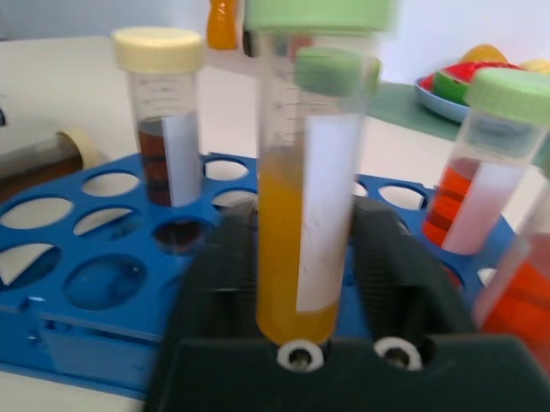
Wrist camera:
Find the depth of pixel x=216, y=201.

About 17.7 cm.

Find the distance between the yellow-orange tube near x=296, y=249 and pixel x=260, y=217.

About 1.3 cm.

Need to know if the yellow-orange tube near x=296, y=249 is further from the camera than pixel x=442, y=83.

No.

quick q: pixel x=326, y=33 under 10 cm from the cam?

Yes.

